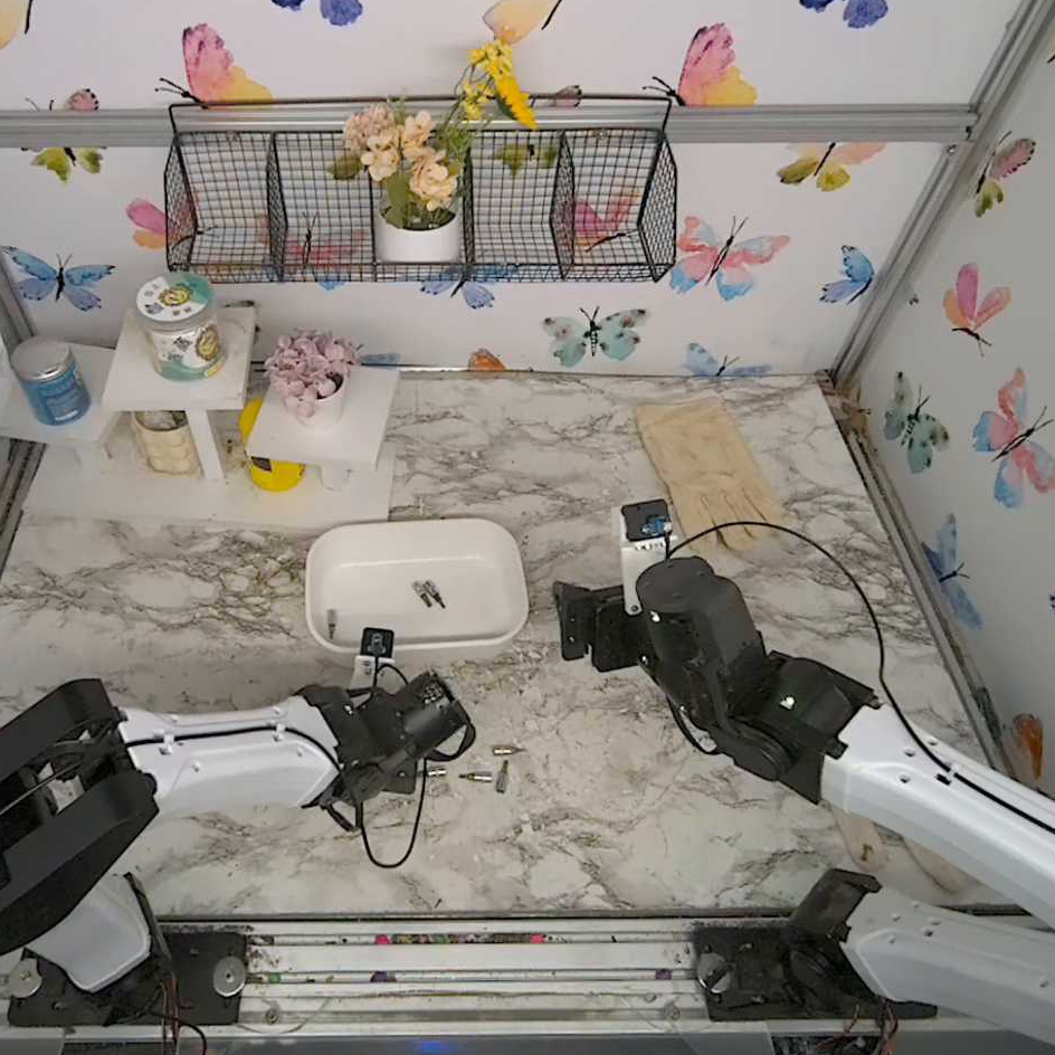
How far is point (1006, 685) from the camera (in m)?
0.951
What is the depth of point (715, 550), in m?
1.043
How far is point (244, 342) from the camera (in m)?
0.953
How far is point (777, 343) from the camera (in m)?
1.216
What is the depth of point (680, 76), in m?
0.942
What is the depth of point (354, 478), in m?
1.090
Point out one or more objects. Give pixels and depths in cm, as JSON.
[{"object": "green lidded jar", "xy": [184, 340], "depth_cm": 86.6}, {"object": "pink flowers in pot", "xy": [309, 371], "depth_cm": 88.3}, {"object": "yellow bottle", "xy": [269, 474], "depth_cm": 105.1}, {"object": "white tiered wooden shelf", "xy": [218, 450], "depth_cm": 105.1}, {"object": "flower pot in basket", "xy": [411, 165], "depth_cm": 82.5}, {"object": "blue tin can", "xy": [58, 392], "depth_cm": 92.5}]
